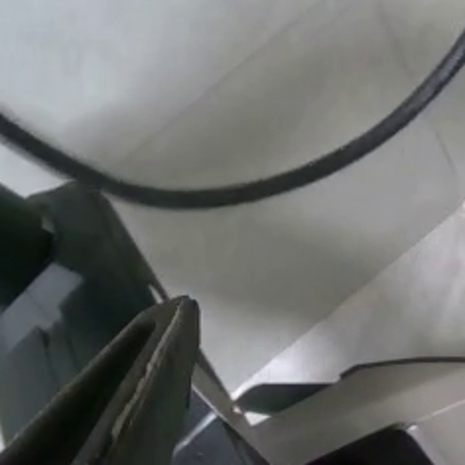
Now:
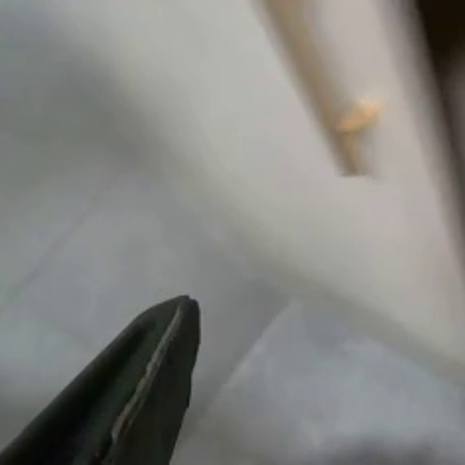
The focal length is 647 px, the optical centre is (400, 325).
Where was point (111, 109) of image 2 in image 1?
out of view
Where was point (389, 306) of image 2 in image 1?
out of view
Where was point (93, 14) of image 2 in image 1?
out of view
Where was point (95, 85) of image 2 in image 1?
out of view
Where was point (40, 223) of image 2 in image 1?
out of view
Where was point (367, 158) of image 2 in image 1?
out of view
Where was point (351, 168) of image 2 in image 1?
out of view
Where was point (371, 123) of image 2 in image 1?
out of view
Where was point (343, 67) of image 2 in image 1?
out of view
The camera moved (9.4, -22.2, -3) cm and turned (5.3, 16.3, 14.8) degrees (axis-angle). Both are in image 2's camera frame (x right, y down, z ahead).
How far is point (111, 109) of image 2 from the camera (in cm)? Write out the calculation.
In image 1: out of view, so can't triangulate
Estimated depth: about 65.8 cm
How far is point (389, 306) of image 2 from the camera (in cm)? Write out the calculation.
In image 1: out of view, so can't triangulate
Estimated depth: about 68.6 cm
